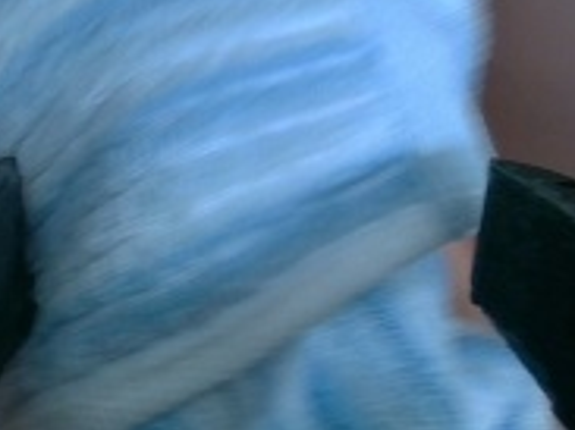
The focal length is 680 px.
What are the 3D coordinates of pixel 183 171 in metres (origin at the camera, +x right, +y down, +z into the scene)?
(-0.014, -0.006, 0.087)

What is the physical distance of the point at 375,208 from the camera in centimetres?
9.5

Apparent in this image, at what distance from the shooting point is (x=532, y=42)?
0.20 meters

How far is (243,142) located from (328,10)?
0.94 inches

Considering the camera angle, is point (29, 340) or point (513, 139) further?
point (513, 139)

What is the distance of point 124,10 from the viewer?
0.09 metres

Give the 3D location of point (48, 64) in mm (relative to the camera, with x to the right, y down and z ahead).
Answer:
(-33, -21, 90)

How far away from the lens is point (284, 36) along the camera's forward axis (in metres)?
0.10

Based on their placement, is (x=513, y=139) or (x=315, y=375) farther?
(x=513, y=139)

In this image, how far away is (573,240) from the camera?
0.09 m

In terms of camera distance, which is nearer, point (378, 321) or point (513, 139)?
point (378, 321)

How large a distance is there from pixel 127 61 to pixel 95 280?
30mm

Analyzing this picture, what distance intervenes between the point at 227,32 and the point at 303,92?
13mm

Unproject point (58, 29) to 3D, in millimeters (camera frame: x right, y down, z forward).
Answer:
(-32, -26, 90)

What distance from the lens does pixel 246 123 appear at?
0.301ft

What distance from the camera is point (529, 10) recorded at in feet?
0.65

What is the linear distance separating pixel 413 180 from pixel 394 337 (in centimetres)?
2.1

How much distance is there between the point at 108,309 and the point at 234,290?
0.053 ft

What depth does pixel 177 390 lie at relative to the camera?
8.5 cm

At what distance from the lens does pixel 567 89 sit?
7.84 inches

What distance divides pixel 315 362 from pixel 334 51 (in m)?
0.04
